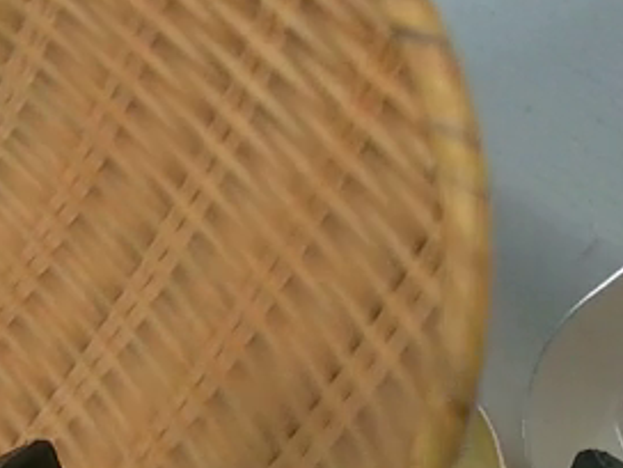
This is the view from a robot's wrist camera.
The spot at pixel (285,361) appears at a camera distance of 16.5 centimeters.
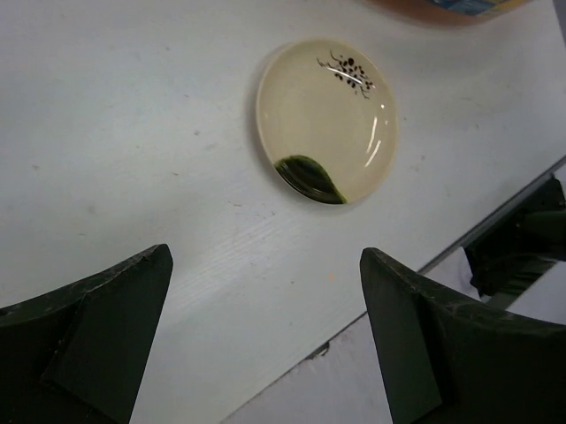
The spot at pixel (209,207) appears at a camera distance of 28.5 centimeters.
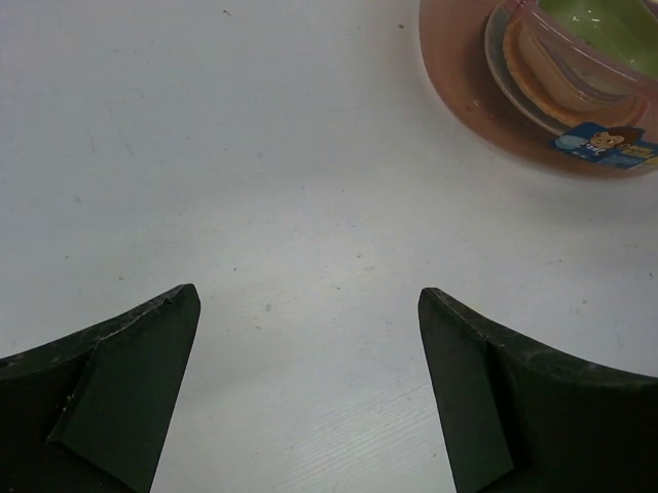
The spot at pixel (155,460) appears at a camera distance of 11.6 centimeters.
